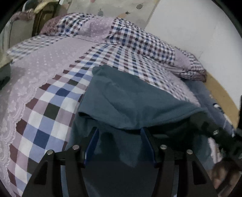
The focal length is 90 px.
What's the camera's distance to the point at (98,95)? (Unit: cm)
~16.6 cm
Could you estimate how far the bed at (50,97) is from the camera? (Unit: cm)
~12.7 cm
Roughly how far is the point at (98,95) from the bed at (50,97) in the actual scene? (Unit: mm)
~90 mm
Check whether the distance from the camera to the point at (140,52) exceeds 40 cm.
yep
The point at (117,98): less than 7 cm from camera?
nope
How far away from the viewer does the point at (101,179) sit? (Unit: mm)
~87 mm
